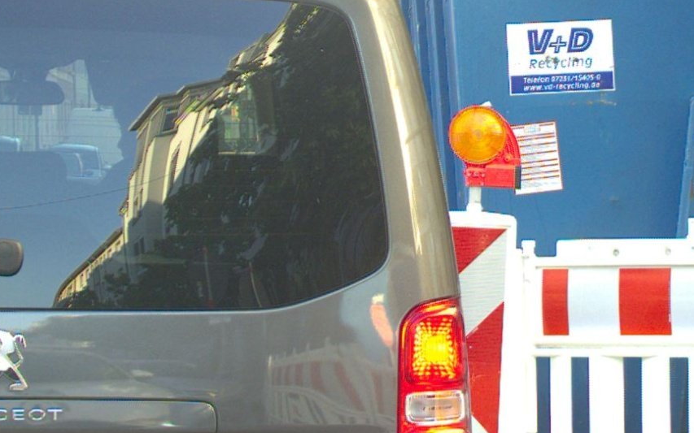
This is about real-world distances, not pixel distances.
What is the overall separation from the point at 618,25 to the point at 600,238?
0.89m

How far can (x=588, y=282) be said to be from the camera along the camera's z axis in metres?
10.5

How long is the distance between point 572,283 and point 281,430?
5.28m

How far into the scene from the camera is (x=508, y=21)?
11584 mm

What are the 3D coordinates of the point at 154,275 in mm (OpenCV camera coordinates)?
(-349, 107, 5089)

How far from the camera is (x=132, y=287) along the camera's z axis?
5.03 metres

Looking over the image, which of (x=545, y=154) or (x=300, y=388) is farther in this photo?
(x=545, y=154)

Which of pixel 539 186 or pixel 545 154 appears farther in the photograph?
pixel 545 154

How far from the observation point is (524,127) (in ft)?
38.3

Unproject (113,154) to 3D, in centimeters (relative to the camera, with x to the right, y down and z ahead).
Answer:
(-42, -11, 508)

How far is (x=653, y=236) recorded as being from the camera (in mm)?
11216

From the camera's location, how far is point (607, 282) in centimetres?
1044

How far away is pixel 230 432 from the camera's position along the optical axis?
501 centimetres

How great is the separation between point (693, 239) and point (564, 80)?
2.81ft

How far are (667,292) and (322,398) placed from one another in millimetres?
5375

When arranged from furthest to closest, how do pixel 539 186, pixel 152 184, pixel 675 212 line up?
pixel 675 212 > pixel 539 186 > pixel 152 184

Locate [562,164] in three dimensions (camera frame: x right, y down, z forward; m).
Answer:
(0.90, -0.22, 11.68)

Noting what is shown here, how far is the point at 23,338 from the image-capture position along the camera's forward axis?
16.5 ft

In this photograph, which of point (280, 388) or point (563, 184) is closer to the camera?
point (280, 388)

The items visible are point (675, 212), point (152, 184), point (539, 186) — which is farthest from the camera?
point (675, 212)

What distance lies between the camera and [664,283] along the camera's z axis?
408 inches

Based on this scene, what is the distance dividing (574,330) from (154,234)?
529 cm

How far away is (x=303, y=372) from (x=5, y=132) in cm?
69
